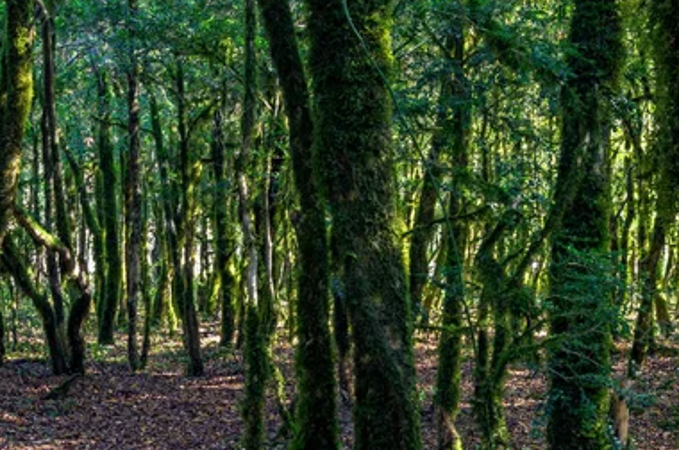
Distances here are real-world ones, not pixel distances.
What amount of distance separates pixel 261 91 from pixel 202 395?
645cm

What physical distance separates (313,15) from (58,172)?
1420cm

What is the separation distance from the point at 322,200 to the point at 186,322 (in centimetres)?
1542

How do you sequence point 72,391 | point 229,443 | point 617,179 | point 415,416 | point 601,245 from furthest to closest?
point 617,179, point 72,391, point 229,443, point 601,245, point 415,416

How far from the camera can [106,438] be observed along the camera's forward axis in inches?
570

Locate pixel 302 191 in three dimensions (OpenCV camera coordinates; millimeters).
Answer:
(-225, -201, 5246)

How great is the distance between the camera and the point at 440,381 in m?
13.1

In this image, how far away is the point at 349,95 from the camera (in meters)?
4.62

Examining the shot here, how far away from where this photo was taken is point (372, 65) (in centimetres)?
429

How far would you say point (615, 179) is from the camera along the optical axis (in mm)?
24033

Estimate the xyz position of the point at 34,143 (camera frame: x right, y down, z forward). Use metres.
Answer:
(-8.43, -2.25, 23.56)

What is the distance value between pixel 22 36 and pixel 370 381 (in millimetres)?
11736

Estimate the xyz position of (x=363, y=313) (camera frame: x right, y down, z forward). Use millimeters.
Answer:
(125, 461, 4466)

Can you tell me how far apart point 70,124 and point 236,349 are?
875 cm

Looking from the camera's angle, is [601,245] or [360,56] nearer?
[360,56]

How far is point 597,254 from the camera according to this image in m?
5.13

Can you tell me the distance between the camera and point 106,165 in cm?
2360

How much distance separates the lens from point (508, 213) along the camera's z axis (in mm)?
4837

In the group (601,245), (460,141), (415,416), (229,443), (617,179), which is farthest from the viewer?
(617,179)

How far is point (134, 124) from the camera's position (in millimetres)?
19023

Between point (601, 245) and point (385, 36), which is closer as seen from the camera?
point (385, 36)

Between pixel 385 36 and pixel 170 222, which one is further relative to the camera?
pixel 170 222

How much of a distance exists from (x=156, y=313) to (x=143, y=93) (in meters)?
11.4
